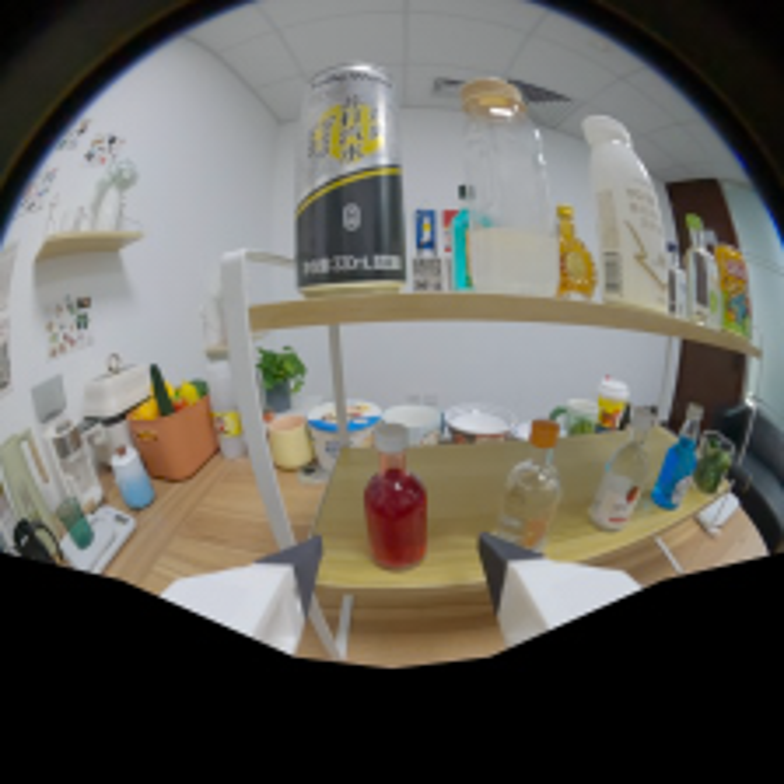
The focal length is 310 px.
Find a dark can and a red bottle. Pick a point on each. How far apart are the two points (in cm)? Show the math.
Dark can: at (348, 176), depth ≈ 10.6 cm
Red bottle: at (397, 502), depth ≈ 16.1 cm
Gap across the image ≈ 15.5 cm
Depth gap = 16.1 - 10.6 = 5.5 cm
Distance = √(gap across the image² + depth gap²) = √(15.5² + 5.5²) = 16.4 cm
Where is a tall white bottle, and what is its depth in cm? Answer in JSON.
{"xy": [631, 250], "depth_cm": 11.8}
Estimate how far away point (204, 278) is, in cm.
109.4
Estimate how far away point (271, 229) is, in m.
1.71
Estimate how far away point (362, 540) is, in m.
0.21
